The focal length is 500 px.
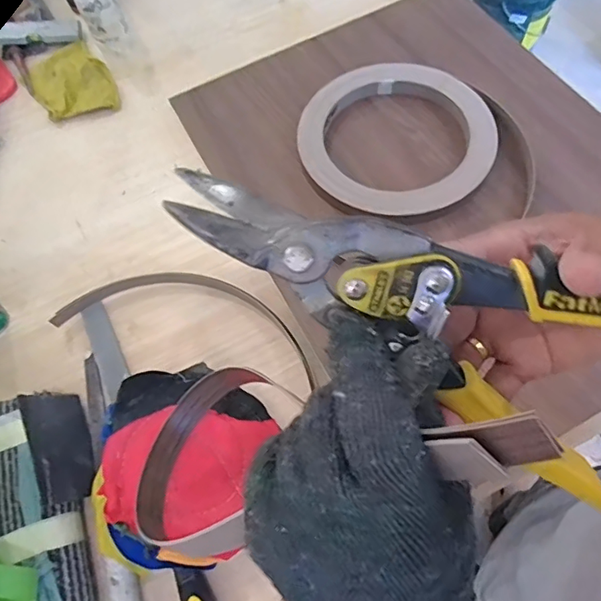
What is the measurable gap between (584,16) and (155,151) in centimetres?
184.9

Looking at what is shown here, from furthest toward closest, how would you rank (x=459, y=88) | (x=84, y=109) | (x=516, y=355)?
(x=84, y=109), (x=459, y=88), (x=516, y=355)

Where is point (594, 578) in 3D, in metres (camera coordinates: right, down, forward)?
(0.176, 0.166, 0.302)

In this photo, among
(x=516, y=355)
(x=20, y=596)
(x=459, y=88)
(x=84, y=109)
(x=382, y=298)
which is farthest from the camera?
(x=84, y=109)

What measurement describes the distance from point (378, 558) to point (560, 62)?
198.4 centimetres

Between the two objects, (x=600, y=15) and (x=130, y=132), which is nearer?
(x=130, y=132)

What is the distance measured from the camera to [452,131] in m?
0.63

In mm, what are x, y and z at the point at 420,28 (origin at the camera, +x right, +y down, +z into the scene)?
(174, -392, 729)

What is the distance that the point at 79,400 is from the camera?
1.751 ft

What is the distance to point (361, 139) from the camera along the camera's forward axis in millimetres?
654

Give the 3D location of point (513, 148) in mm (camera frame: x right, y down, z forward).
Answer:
(258, -183, 609)

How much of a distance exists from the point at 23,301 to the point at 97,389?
15.6 centimetres

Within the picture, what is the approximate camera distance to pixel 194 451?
1.556 ft

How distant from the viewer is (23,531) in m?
0.44

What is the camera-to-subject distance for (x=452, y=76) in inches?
25.52

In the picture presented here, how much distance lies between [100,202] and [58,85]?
0.718 feet

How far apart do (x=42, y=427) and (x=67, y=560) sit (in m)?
0.12

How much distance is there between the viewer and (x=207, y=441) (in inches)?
18.91

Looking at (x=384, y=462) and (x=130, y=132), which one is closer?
(x=384, y=462)

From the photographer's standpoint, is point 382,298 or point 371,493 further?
point 382,298

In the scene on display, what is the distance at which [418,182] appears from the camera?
60.9cm

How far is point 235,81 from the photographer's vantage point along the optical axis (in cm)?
69.3

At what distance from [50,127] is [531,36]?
4.999 feet
